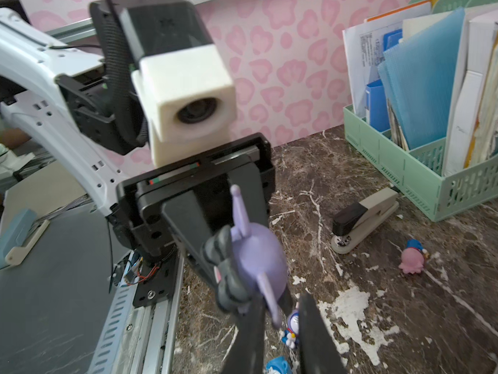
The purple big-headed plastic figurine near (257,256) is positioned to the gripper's left.
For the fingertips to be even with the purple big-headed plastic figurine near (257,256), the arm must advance 17 millimetres.
